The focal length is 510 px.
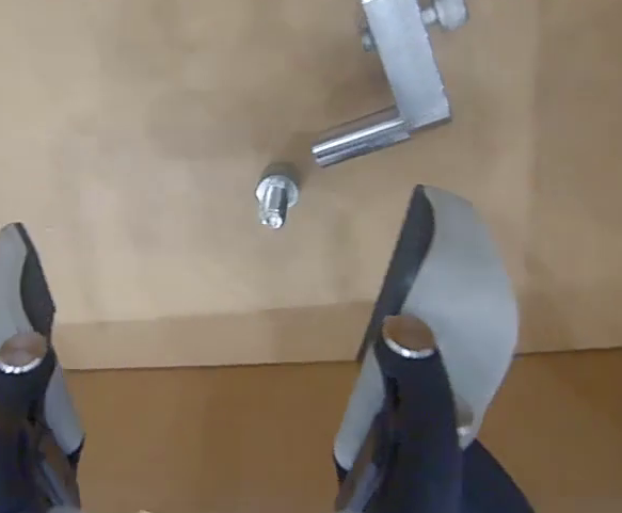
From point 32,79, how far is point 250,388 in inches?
5.48

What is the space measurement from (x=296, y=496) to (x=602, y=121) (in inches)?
5.53

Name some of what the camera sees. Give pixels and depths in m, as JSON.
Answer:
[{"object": "small loose bolt", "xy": [277, 194], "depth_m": 0.150}]

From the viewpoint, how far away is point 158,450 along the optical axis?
0.193 meters

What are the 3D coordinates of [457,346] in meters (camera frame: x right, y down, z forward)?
(0.025, 0.015, 0.098)

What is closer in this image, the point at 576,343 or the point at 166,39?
the point at 166,39

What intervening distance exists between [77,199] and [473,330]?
0.412ft

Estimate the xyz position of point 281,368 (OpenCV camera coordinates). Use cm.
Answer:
(-1.0, 4.3, 21.0)

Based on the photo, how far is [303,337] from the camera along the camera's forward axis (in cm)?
20.1

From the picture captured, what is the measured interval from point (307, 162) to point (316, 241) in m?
0.030

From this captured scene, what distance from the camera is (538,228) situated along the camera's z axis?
16.5 cm

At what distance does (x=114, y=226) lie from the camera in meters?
0.169

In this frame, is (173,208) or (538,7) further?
(173,208)

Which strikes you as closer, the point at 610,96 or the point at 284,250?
the point at 610,96

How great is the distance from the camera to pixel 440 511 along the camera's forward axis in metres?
0.074

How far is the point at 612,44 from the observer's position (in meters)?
0.130

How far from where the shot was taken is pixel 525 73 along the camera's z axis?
0.439 ft

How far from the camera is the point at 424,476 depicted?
7.7cm
